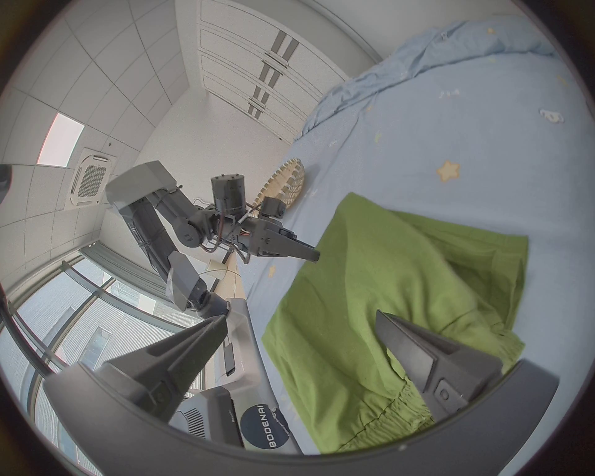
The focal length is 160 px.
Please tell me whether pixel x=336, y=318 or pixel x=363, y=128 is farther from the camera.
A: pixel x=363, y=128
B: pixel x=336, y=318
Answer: A
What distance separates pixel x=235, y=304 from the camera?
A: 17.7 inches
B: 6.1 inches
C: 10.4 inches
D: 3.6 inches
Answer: A
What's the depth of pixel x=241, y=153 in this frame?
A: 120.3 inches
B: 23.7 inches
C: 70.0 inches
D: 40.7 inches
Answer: A
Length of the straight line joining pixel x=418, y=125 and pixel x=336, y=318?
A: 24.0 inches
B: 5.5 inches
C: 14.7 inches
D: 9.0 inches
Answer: C
